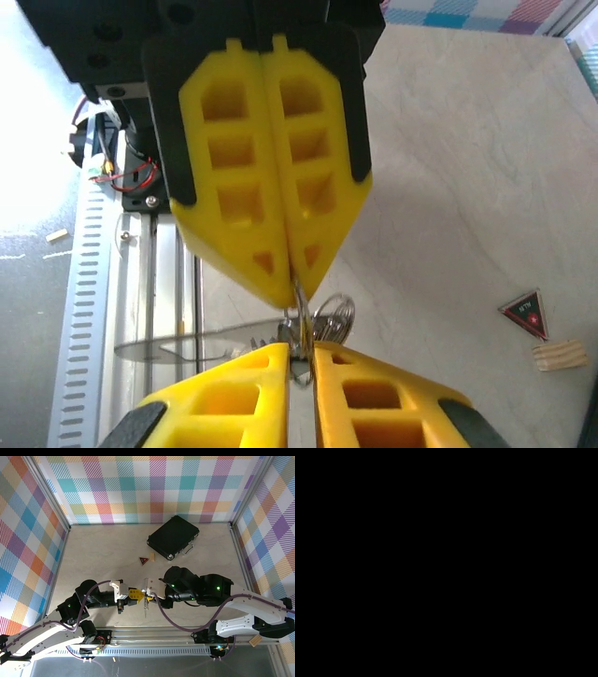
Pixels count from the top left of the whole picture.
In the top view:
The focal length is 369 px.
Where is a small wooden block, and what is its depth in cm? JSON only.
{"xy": [560, 355], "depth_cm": 44.0}
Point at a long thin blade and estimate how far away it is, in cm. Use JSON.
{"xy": [186, 342], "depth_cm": 38.5}
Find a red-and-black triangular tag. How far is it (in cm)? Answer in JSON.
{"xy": [525, 313], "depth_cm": 46.1}
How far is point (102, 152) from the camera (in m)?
0.452
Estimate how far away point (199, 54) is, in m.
0.081
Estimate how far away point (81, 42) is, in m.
0.094
